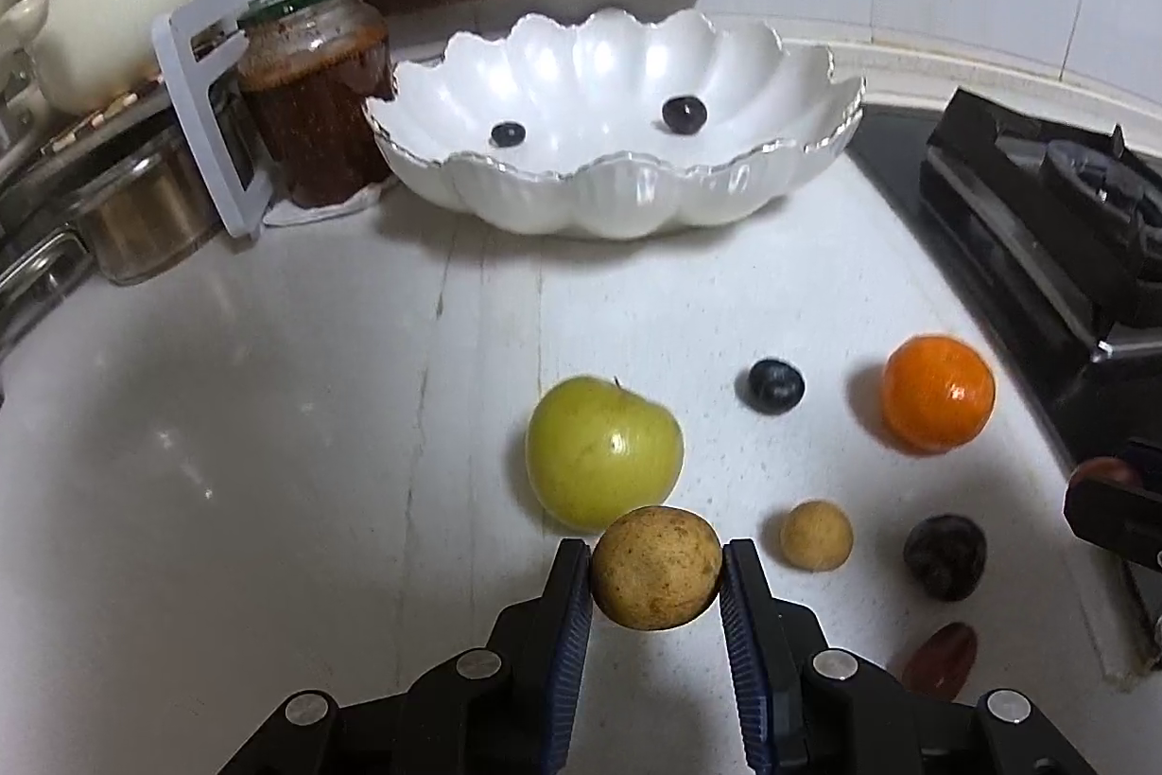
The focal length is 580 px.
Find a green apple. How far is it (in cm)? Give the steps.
Location: (601, 449)
Opposite edges: (530, 419), (668, 496)
Span in the image = √((668 - 530)² + (496 - 419)²) = 158 px
True span ≈ 4.6 cm
Distance = focal length × true span / span in the image = 580 × 4.6 / 158 = 16.9 cm
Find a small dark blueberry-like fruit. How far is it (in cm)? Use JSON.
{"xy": [943, 552], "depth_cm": 16.0}
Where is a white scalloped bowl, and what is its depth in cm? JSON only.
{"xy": [601, 167], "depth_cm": 20.2}
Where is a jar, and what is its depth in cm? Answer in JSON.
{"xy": [318, 48], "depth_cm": 24.2}
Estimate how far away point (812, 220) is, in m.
0.302
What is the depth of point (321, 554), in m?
0.178
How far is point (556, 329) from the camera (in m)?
0.246
